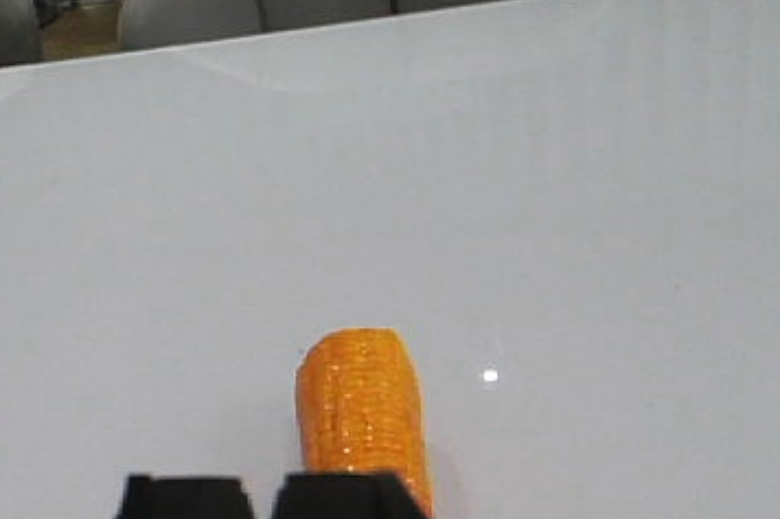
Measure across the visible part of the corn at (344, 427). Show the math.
Real span ≈ 4.1 cm
Opposite edges: (300, 433), (424, 418)
Span in pixels = √((424 - 300)² + (433 - 418)²) = 125 px
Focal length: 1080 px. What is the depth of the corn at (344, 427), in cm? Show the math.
Depth = focal length × real span / span in pixels = 1080 × 4.1 / 125 = 35.4 cm
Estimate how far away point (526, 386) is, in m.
0.418
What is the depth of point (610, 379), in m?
0.413
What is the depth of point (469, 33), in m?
0.798
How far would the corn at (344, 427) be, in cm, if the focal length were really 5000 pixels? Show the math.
Depth = focal length × real span / span in pixels = 5000 × 4.1 / 125 = 164.0 cm
